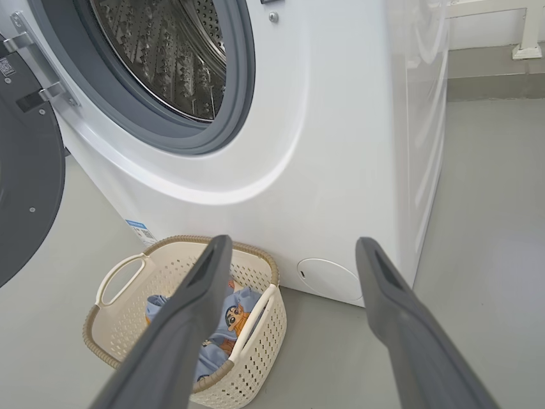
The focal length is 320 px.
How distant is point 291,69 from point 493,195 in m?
0.53

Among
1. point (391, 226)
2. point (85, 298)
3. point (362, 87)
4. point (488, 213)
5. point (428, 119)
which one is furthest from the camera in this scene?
point (85, 298)

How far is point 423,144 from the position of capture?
0.41m

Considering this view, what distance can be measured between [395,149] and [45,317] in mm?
803

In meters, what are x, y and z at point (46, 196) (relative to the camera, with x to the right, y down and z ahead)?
(-0.359, -0.013, 0.512)

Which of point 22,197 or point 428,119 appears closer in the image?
point 428,119

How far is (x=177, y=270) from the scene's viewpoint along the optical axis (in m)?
0.60

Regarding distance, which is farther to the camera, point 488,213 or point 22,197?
point 488,213

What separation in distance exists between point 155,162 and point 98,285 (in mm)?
405

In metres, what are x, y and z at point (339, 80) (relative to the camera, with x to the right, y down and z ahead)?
(0.056, -0.103, 0.258)

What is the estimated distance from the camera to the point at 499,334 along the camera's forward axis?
41.6cm

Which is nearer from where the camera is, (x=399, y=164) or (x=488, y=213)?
(x=399, y=164)

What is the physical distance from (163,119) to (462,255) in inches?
20.86

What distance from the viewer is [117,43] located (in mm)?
492

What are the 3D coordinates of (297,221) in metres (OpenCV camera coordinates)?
(0.033, 0.022, 0.415)

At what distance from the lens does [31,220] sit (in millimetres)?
513

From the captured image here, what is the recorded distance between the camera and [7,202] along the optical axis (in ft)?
1.58

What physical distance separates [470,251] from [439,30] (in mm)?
352

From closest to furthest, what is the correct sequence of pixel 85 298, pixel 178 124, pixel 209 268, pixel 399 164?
1. pixel 209 268
2. pixel 399 164
3. pixel 178 124
4. pixel 85 298

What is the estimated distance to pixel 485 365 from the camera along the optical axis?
39.4 centimetres

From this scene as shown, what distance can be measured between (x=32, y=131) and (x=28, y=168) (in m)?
0.06

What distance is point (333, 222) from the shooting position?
38.2cm

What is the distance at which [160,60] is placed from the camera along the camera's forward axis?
0.54 m
